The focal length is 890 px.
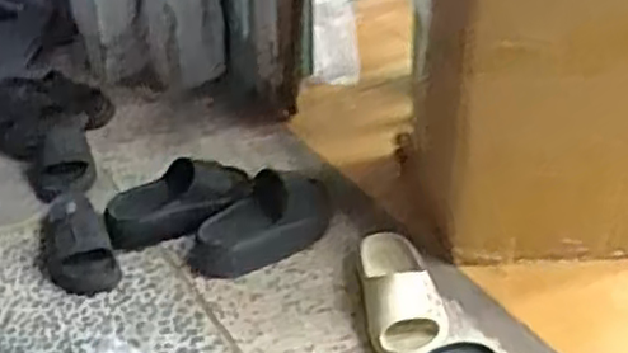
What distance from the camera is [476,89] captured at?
1104mm

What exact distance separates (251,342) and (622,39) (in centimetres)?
56.3

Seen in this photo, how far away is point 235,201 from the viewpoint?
1229 mm

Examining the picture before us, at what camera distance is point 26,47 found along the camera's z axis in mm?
1670

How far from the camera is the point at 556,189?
118.0cm

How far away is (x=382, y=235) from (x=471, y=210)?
0.121 metres

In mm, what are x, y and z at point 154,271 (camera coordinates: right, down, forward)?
(-221, 131, 1216)

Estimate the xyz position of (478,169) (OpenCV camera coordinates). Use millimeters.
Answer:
(208, -9, 1169)

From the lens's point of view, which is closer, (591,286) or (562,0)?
(562,0)

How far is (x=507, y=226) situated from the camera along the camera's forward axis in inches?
47.63

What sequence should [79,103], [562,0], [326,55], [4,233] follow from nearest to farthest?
[562,0], [4,233], [79,103], [326,55]

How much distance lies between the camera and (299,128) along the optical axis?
1522 mm

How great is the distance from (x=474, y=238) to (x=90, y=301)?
51.9 centimetres

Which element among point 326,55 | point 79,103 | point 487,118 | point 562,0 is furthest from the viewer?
point 326,55

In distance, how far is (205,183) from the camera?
48.71 inches

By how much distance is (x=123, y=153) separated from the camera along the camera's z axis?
1.493 m

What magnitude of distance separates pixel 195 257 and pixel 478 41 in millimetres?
484

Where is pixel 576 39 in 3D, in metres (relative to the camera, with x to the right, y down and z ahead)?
(0.297, -0.156, 1.058)

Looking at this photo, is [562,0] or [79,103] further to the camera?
[79,103]

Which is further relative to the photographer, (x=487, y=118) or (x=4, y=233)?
(x=4, y=233)

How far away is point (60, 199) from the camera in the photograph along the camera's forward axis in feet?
4.264

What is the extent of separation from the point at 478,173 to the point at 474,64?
15.5 cm

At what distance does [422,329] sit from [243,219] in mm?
291
